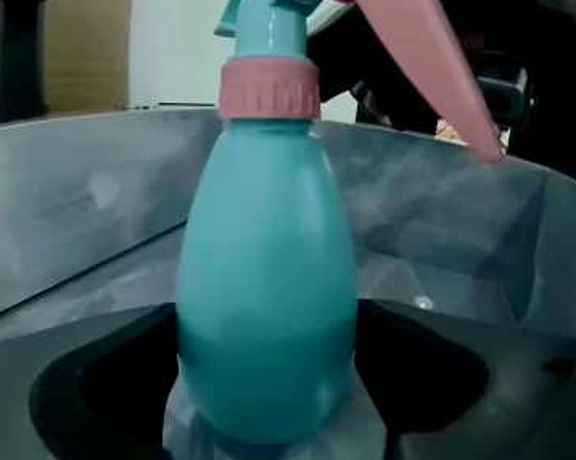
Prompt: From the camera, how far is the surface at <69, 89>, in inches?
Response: approximately 7.5 in

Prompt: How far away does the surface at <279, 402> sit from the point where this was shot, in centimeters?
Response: approximately 7.5 cm

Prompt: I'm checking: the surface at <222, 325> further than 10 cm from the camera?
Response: no

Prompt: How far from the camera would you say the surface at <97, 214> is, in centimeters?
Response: approximately 17.1 cm

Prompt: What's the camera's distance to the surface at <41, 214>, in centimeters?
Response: approximately 12.7 cm

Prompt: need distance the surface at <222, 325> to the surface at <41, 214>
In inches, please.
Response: approximately 6.9 in

